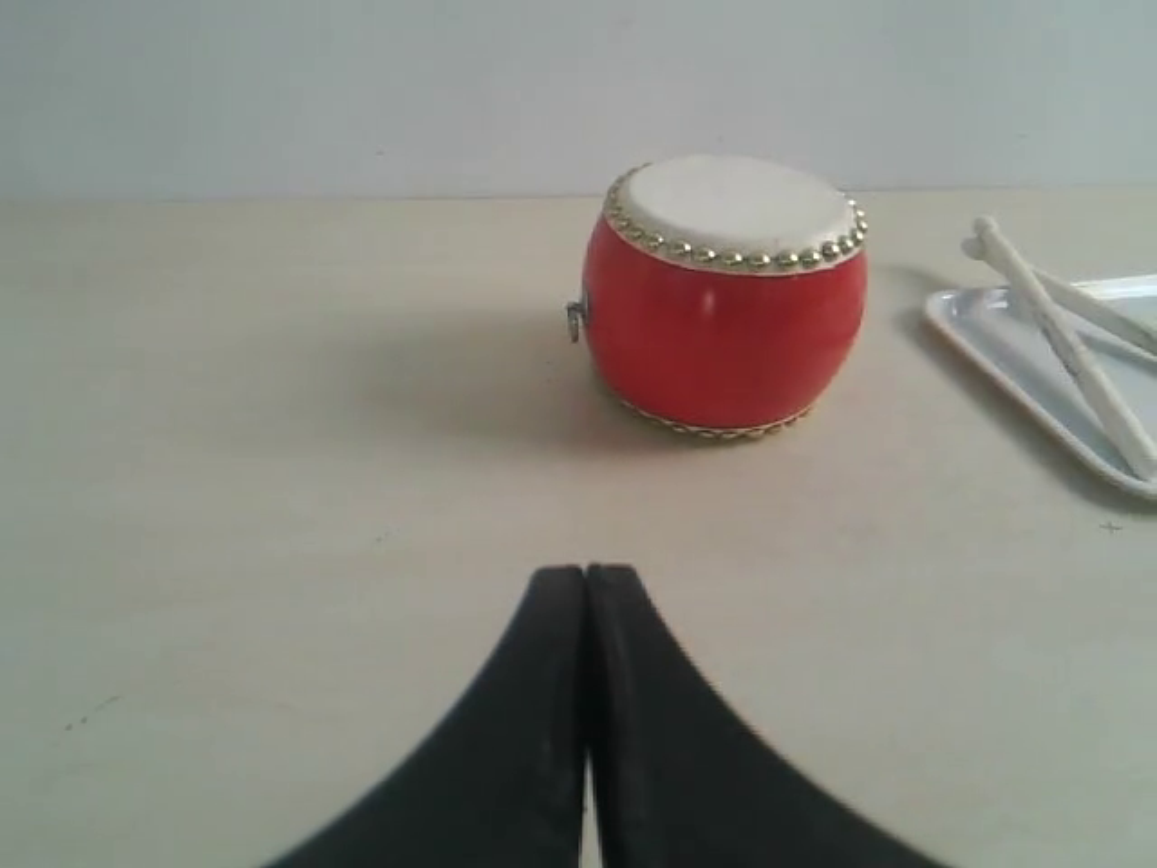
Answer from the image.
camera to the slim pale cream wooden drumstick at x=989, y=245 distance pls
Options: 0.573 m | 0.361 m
0.573 m

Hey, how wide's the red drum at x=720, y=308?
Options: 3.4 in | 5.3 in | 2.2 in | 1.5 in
5.3 in

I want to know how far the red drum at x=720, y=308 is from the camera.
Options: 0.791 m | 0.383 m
0.383 m

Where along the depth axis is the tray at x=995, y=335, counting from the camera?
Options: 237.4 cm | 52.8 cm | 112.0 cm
52.8 cm

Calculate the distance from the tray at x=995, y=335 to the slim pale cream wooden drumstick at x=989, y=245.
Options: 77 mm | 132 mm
77 mm

